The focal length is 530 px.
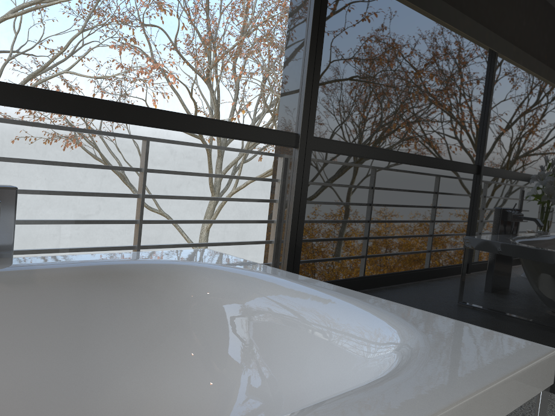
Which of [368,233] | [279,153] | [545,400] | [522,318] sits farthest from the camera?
[279,153]

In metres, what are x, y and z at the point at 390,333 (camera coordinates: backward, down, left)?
(-1.30, 0.30, -0.28)

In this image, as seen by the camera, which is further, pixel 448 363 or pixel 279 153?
pixel 279 153

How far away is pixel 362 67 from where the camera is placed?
3.08 meters

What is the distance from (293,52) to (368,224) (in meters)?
5.06

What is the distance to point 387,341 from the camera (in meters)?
1.28

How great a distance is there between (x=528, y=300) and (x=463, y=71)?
44.9 inches

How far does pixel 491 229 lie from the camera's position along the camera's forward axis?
2540 millimetres

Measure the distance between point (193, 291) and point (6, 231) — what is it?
606 millimetres

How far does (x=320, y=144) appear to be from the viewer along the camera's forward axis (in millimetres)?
3282

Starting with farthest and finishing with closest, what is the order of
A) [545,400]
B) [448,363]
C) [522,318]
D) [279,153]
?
1. [279,153]
2. [522,318]
3. [545,400]
4. [448,363]

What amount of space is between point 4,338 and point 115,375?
0.33m

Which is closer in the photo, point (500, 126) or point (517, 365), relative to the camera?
point (517, 365)

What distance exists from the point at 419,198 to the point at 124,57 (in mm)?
2635

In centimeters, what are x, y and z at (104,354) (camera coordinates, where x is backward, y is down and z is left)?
(-159, 43, 51)

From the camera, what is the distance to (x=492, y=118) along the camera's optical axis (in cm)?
254

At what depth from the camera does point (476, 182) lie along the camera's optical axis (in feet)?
8.51

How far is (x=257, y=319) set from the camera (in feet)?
5.43

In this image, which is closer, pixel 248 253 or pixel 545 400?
pixel 545 400

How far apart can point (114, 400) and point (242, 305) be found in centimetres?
46

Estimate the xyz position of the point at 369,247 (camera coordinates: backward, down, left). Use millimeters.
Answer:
(-3024, 221, -518)

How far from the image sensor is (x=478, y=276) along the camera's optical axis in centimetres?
258

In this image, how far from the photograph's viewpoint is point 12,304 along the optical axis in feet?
4.76
